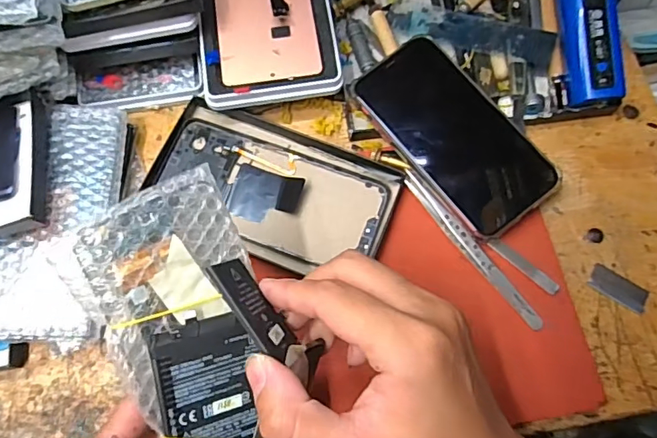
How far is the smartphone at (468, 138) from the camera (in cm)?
36.5
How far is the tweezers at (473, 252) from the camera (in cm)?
35.1
